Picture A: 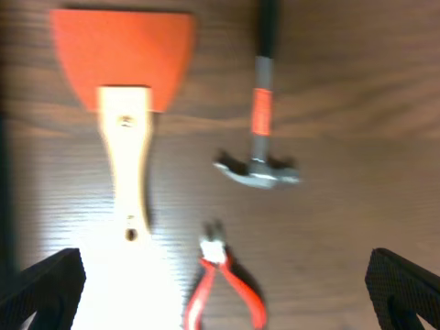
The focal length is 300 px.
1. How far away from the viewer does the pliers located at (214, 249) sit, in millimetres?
249 millimeters
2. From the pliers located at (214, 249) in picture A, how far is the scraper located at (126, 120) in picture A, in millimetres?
126 millimeters
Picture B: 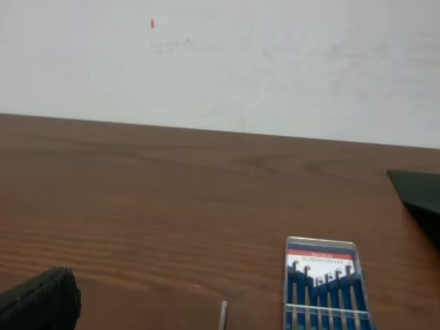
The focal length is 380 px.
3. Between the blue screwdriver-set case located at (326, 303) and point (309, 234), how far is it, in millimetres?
104 millimeters
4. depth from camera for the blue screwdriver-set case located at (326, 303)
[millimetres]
304 millimeters
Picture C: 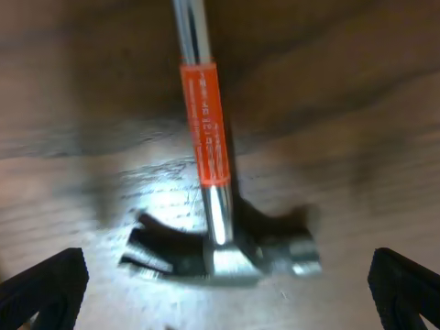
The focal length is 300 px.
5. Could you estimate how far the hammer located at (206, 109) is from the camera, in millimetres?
84 millimeters
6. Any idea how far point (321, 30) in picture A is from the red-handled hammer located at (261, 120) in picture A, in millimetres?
88 millimeters
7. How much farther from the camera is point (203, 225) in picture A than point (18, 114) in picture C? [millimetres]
158 millimeters
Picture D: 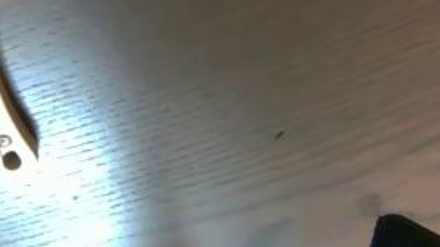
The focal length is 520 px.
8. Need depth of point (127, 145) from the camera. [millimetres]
291 millimeters
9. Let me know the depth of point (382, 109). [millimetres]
325 millimeters
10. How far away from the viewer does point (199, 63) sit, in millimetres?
280 millimeters
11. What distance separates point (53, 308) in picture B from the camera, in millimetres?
91 millimeters
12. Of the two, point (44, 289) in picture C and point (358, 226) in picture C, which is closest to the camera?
point (44, 289) in picture C
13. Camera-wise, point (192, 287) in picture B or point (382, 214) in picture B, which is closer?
point (192, 287) in picture B
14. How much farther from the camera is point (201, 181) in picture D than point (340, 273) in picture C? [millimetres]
195 millimeters
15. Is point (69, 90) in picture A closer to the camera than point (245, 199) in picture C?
no
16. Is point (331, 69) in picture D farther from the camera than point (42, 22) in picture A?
yes
